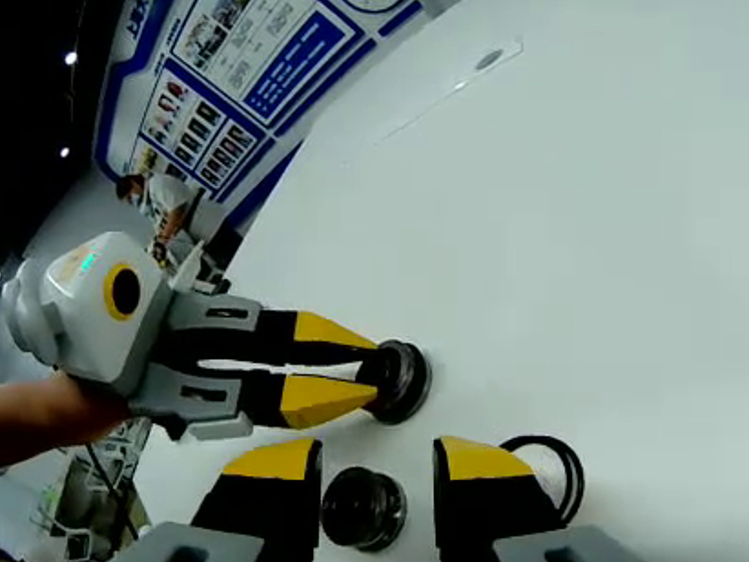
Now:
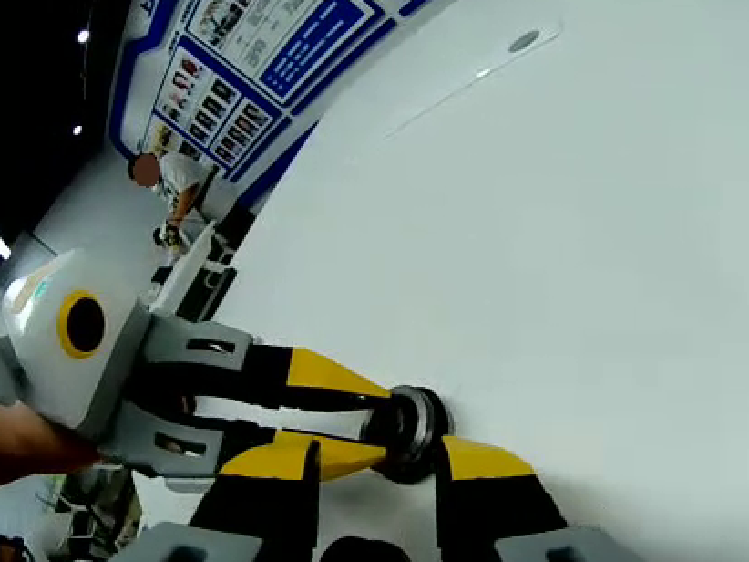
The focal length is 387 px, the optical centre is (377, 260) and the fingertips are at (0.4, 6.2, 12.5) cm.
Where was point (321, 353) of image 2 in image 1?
[321, 315]
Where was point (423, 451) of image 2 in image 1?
[406, 389]
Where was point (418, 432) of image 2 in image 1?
[402, 375]
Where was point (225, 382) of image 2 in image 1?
[240, 342]
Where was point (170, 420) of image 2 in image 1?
[194, 375]
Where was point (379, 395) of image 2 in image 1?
[370, 347]
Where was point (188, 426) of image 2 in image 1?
[210, 378]
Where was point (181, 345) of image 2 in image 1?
[201, 314]
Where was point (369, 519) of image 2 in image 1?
[361, 452]
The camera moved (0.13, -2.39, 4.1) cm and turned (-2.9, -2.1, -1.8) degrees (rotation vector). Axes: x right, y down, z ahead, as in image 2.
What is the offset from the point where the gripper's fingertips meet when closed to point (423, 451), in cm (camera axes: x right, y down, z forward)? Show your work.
In image 1: (406, 389)
Lens distortion: too large to triangulate
Depth by eye ≈ 14.2 cm
Right of the camera ≈ 1.9 cm
Down from the camera ≈ 7.7 cm
Offset = (right, down, depth) − fingertips = (1.9, 7.7, 14.2) − (0.4, 6.2, 12.5) = (1.5, 1.5, 1.7) cm
If I closed now, would that point be between the fingertips? no
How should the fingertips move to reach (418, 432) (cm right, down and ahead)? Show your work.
In image 1: (402, 375)
Lens distortion: too large to triangulate
Depth by eye ≈ 14.5 cm
Right of the camera ≈ 1.7 cm
Down from the camera ≈ 7.0 cm
Offset = (right, down, depth) − fingertips = (1.7, 7.0, 14.5) − (0.4, 6.2, 12.5) = (1.3, 0.8, 2.0) cm
If I closed now, would that point be between the fingertips? no
